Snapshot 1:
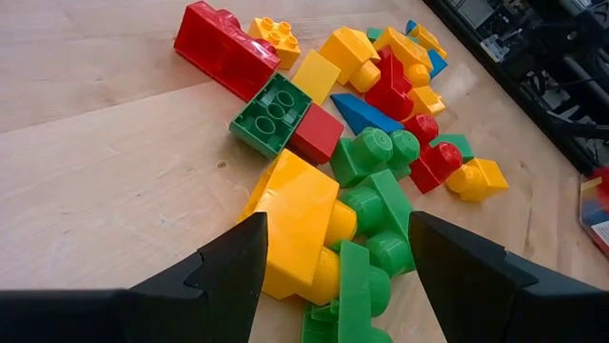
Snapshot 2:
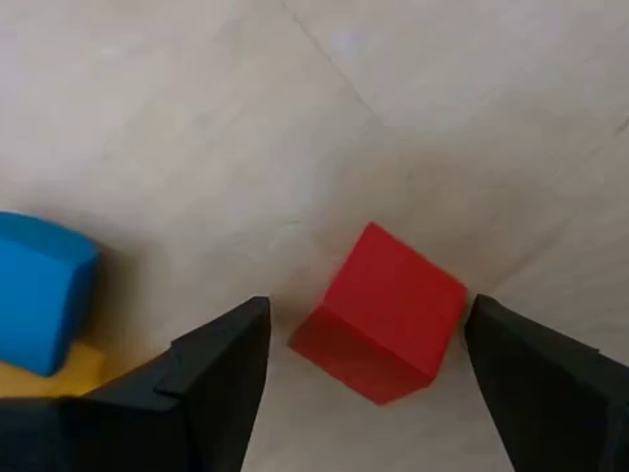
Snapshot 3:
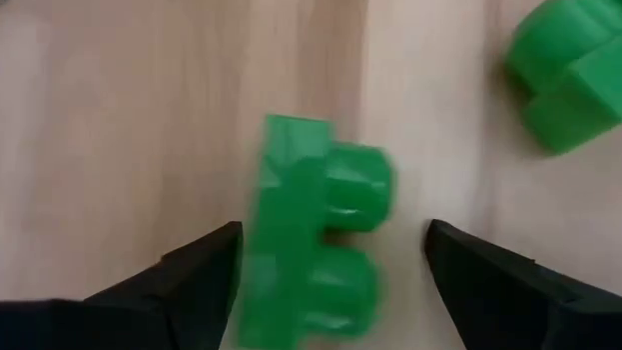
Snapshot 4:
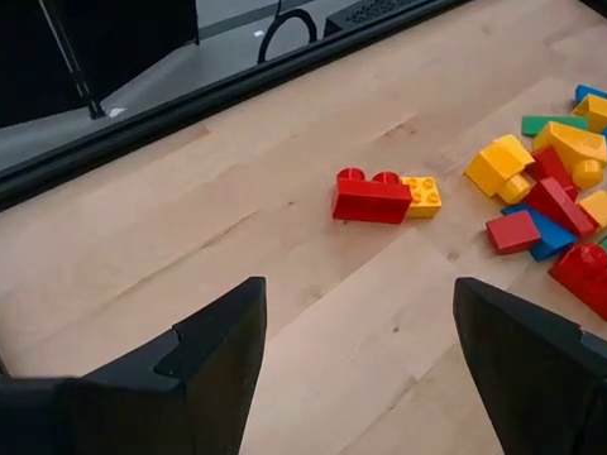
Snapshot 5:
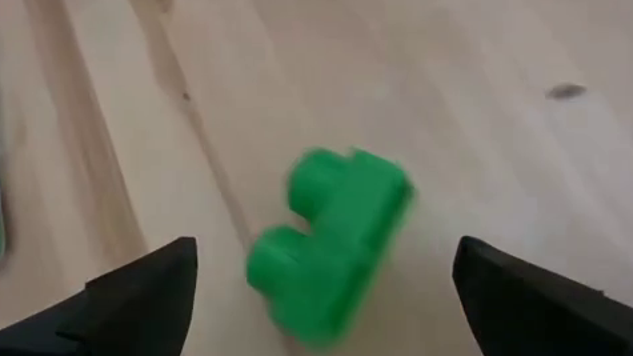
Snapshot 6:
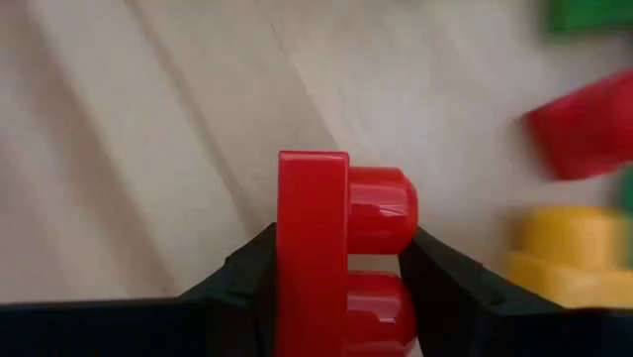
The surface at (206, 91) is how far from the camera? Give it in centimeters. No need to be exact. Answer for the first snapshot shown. 20 cm
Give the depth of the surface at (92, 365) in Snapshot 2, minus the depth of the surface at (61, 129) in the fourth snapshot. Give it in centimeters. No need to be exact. -131 cm
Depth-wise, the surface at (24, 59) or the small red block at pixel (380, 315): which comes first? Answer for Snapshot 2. the small red block at pixel (380, 315)
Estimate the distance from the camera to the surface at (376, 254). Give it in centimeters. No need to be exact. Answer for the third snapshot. 11 cm
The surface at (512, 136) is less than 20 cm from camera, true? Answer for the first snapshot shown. no
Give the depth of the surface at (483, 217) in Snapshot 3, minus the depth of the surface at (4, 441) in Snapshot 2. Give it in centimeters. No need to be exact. 7 cm
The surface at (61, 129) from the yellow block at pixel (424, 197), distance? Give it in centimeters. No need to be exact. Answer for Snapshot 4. 145 cm
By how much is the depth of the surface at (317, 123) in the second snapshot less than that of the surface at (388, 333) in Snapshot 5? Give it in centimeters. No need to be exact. 5 cm
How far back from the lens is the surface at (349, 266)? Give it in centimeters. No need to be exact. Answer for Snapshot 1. 15 cm
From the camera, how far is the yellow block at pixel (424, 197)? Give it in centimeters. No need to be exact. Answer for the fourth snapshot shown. 36 cm
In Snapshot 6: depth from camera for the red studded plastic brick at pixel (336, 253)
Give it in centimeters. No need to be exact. 8 cm
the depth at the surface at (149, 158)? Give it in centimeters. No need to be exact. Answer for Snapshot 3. 12 cm
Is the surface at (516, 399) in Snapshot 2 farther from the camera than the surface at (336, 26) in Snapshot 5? no
